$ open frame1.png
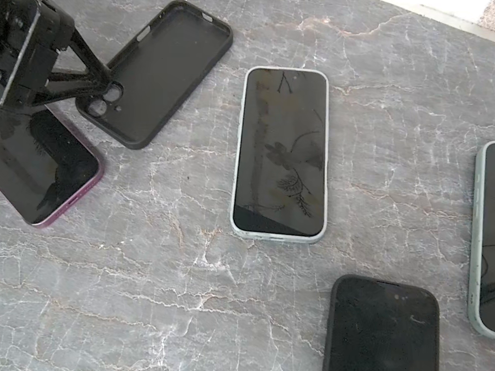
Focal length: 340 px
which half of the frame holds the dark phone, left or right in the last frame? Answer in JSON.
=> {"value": "left"}
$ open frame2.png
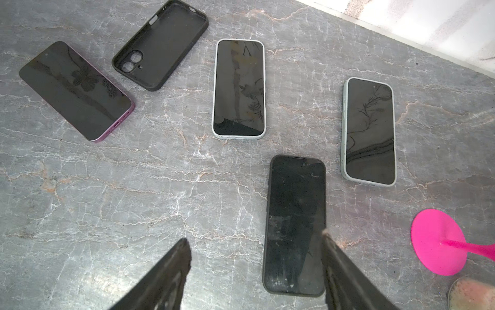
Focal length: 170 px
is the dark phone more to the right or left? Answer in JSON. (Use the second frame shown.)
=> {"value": "right"}
